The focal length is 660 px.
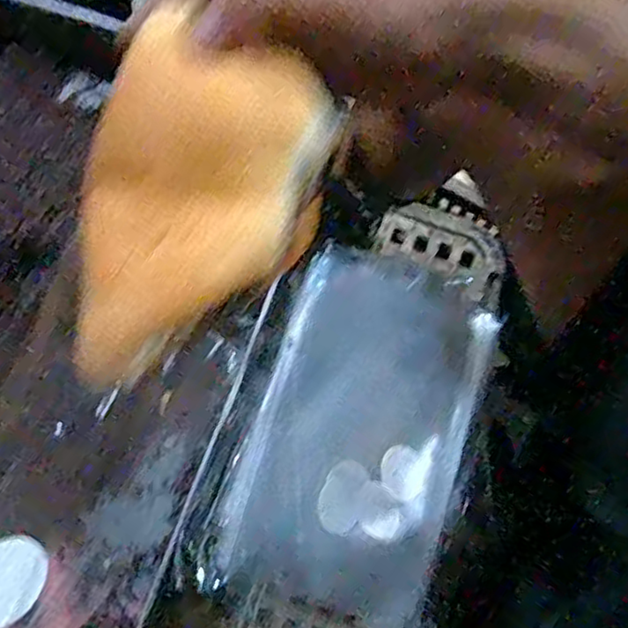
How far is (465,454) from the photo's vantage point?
1.526 feet

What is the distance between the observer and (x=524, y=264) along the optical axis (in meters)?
0.45

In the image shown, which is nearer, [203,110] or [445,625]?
[203,110]

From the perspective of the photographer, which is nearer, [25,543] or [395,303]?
[25,543]

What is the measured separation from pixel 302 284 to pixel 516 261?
15.8 cm

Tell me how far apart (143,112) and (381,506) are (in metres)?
0.32

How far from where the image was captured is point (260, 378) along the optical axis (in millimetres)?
485

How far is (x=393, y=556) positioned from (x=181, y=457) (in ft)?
0.60

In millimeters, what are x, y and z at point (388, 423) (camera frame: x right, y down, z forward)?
(56, 81, 484)

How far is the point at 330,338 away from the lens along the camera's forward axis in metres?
0.50

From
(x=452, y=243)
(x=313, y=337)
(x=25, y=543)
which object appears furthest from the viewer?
(x=452, y=243)

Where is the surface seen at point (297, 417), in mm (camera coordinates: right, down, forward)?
(-12, 76, 481)

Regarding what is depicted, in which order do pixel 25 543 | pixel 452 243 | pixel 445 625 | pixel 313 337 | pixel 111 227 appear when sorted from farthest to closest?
pixel 452 243
pixel 313 337
pixel 445 625
pixel 25 543
pixel 111 227

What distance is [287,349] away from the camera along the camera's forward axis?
49.4 centimetres

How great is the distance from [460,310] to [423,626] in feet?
0.77

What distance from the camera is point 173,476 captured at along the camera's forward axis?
1.668 feet

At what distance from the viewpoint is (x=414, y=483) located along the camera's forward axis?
18.34 inches

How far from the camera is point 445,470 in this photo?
466 mm

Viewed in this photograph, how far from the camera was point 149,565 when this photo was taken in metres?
0.48

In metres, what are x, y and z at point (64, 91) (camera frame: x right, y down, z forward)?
(-0.227, -0.202, 0.621)

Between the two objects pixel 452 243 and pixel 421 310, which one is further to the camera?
pixel 452 243

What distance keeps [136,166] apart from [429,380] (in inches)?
11.88

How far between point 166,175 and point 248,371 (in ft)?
0.81
